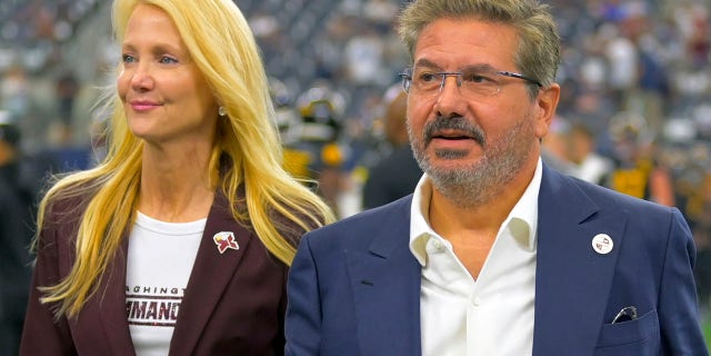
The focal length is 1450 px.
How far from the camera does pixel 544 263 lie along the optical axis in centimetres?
329

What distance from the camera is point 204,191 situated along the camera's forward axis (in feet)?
14.5

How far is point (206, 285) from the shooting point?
4.16 metres

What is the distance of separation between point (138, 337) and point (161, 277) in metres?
0.19

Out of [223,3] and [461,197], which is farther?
[223,3]

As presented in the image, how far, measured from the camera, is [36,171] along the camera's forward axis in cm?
1075

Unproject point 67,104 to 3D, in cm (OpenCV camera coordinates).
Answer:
(-386, -99, 1944)

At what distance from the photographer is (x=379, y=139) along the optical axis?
1021 cm

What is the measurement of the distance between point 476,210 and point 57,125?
1606cm

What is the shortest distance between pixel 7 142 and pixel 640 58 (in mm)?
16514

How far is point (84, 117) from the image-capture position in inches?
734

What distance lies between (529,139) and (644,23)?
77.3ft

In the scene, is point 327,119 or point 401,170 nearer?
point 401,170

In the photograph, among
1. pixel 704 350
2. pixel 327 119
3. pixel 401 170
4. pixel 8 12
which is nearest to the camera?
pixel 704 350

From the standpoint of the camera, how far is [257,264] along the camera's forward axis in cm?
422

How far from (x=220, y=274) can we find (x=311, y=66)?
21.3 m

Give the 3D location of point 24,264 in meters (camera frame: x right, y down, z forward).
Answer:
(-1.91, 0.50, 8.40)

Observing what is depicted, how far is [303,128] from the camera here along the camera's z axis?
904 cm

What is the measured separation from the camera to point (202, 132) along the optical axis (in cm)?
441

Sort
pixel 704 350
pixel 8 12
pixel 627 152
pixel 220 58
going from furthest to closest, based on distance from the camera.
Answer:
pixel 8 12 → pixel 627 152 → pixel 220 58 → pixel 704 350

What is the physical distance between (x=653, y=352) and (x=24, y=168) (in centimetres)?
740

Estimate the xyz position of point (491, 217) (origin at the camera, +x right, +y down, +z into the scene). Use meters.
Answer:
(0.32, 0.09, 3.43)

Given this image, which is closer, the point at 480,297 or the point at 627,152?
the point at 480,297
